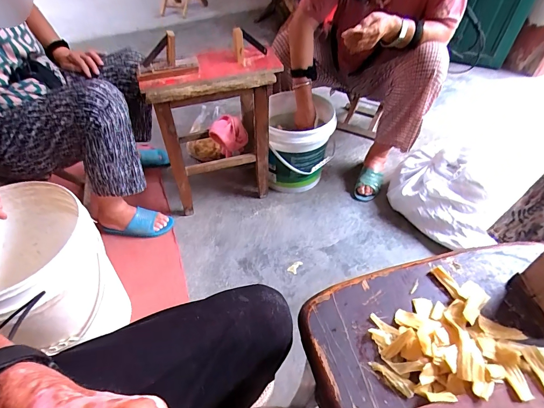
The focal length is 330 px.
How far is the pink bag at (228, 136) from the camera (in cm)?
116.9
